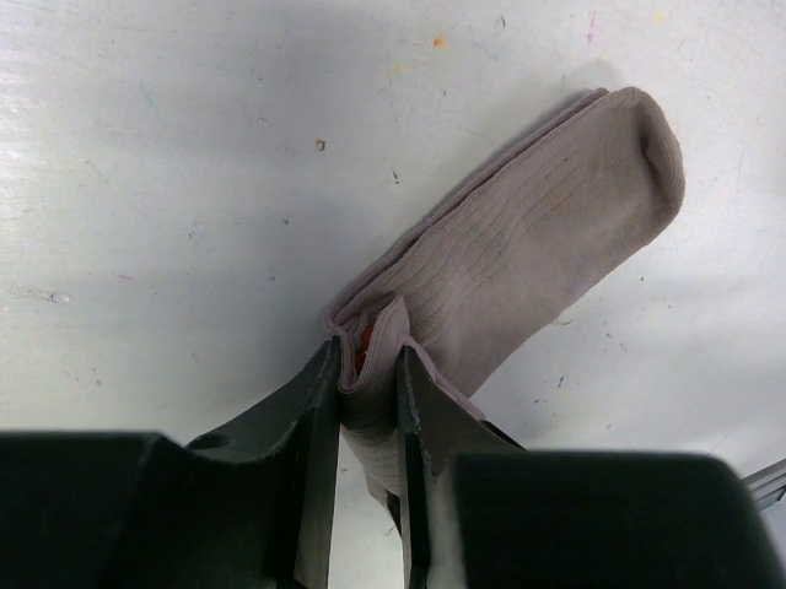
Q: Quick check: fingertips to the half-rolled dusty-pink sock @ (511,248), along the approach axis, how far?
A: Around 1.7 in to go.
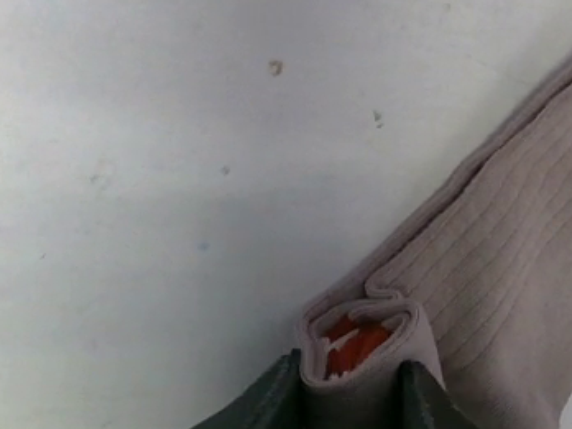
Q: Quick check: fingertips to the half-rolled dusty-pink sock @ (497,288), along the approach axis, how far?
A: Around 1.2 in to go.
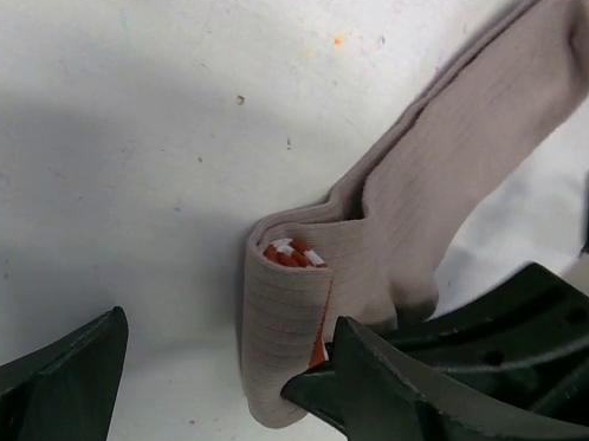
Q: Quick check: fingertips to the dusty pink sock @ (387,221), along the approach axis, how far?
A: Around 2.5 in to go.
